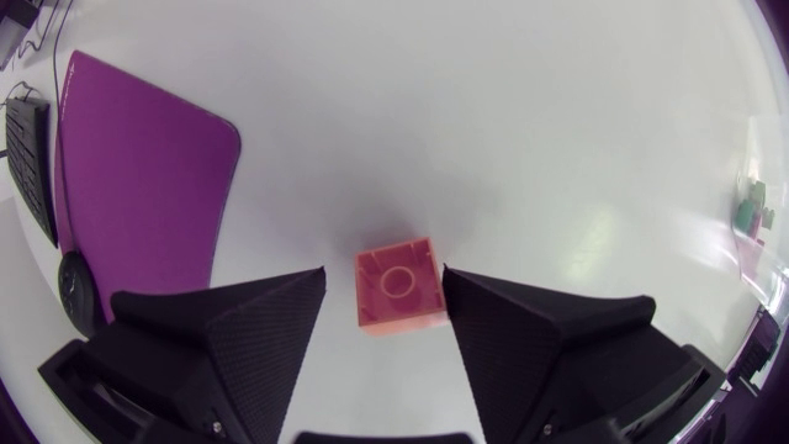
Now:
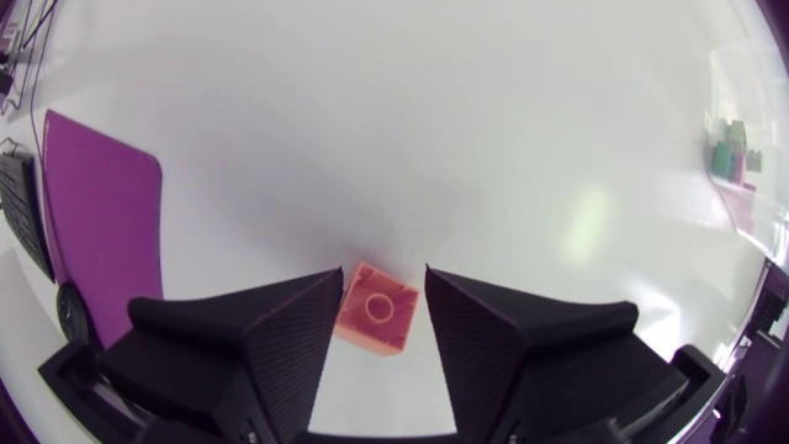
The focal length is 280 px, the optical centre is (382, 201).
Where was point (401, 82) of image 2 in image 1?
[548, 104]
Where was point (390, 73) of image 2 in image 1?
[540, 93]
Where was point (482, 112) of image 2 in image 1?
[602, 149]
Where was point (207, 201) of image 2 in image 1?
[305, 190]
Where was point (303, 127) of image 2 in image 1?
[450, 128]
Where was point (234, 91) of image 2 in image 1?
[367, 66]
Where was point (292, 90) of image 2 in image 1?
[442, 84]
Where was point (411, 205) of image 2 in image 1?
[534, 225]
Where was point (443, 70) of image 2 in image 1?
[581, 103]
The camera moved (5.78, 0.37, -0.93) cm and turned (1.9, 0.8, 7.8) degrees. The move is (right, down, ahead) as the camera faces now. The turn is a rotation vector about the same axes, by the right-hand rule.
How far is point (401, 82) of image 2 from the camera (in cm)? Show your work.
Same point in image 1: (548, 104)
Lens distortion: too large to triangulate
Depth by eye ≈ 11.5 cm
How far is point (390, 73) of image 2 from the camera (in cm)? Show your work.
Same point in image 1: (540, 93)
Lens distortion: too large to triangulate
Depth by eye ≈ 11.4 cm
